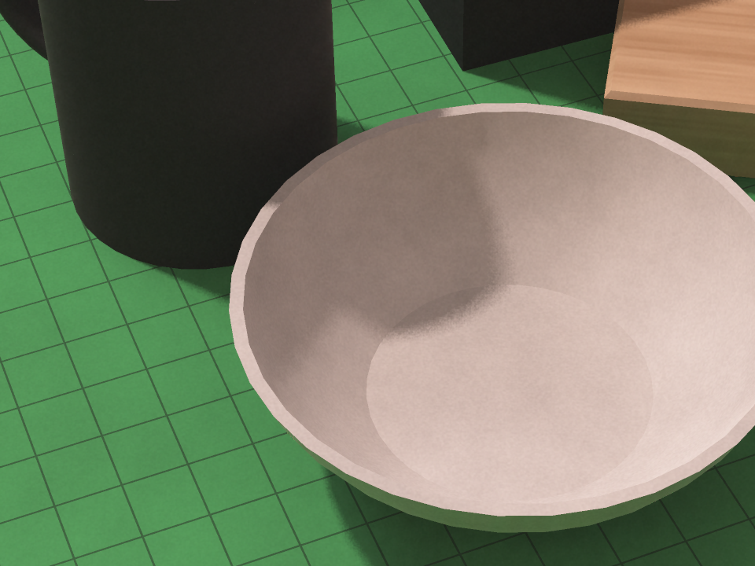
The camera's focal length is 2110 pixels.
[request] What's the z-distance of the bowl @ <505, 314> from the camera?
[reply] about 48.9 cm
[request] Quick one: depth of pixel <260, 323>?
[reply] about 45.6 cm
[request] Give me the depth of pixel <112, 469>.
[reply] about 46.4 cm
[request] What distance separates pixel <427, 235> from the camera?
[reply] about 49.5 cm
